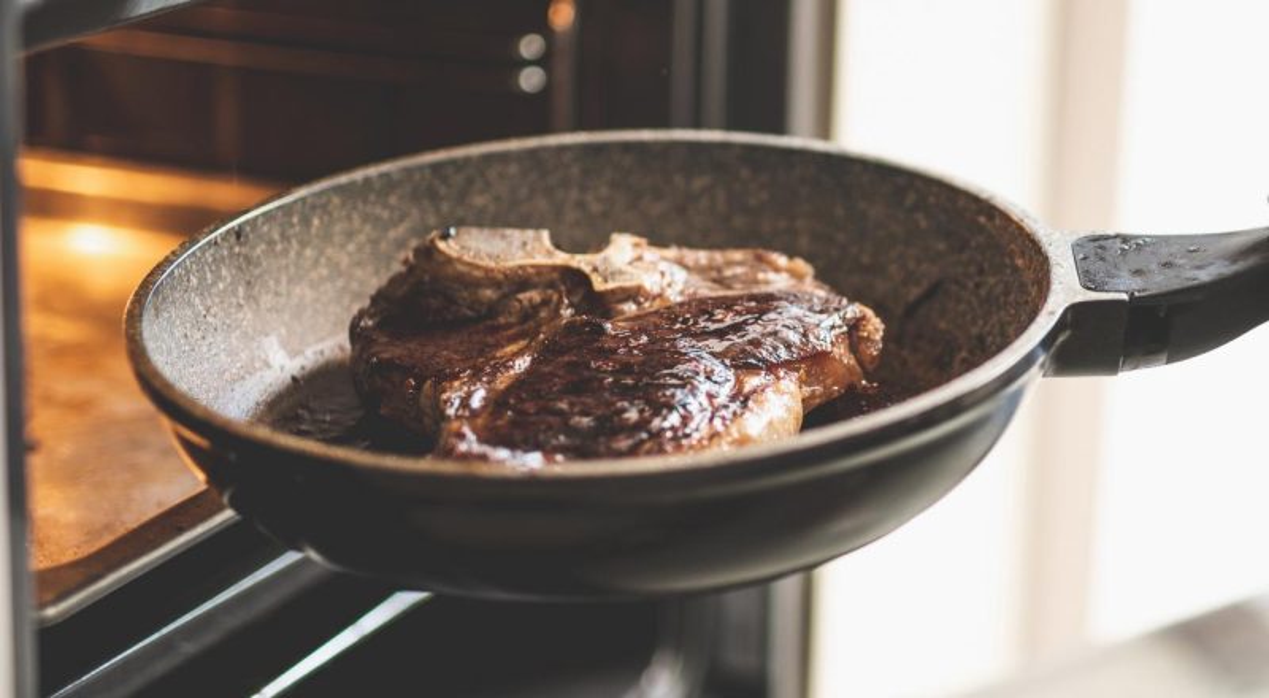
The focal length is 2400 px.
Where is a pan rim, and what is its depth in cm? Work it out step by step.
Location: (625, 465)
Edges: (130, 357), (1057, 319)
Apparent span = √((1057 − 130)² + (357 − 319)²) = 928 px
Actual span ≈ 25.9 cm
Distance = focal length × actual span / apparent span = 2400 × 25.9 / 928 = 67.0 cm
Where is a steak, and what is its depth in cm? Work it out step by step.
Location: (601, 348)
Edges: (354, 348), (877, 348)
Apparent span = 877 − 354 = 523 px
Actual span ≈ 17.3 cm
Distance = focal length × actual span / apparent span = 2400 × 17.3 / 523 = 79.4 cm
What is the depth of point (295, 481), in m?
0.658
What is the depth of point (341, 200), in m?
0.869
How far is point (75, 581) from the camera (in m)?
0.875
